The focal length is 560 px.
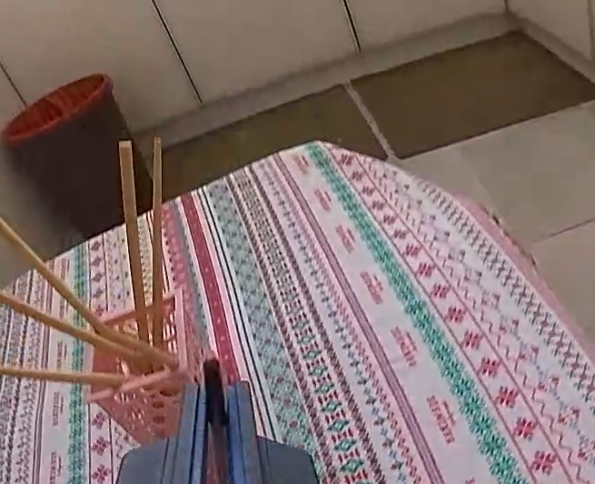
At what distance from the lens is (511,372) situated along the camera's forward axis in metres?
0.374

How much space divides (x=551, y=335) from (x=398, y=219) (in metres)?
0.198

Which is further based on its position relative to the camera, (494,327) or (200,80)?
(200,80)

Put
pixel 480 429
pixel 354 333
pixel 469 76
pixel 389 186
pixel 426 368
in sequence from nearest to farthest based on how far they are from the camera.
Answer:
pixel 480 429, pixel 426 368, pixel 354 333, pixel 389 186, pixel 469 76

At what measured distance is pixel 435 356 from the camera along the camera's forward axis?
16.01 inches

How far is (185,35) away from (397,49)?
0.508 metres

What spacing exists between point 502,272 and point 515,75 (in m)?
0.884

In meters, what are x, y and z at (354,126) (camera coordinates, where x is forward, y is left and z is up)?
(1.208, -0.129, 0.253)

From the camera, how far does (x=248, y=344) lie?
1.550 ft

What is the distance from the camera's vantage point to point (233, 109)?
134.2 centimetres

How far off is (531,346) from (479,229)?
13.8 centimetres

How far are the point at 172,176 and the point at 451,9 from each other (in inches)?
31.24

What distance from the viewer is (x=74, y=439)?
1.443 feet

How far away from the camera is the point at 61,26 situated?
1.126 m

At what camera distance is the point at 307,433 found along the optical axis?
1.278ft

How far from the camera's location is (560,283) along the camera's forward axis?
2.417ft

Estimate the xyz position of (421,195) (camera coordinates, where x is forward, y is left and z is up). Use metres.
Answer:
(0.551, -0.125, 0.047)

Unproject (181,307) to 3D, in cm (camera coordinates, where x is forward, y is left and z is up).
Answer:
(40.9, 8.6, -4.9)

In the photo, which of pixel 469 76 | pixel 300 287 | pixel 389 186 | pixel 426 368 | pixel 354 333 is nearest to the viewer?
pixel 426 368

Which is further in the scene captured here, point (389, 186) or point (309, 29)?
point (309, 29)

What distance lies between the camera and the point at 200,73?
126.3cm

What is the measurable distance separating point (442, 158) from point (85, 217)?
753 millimetres
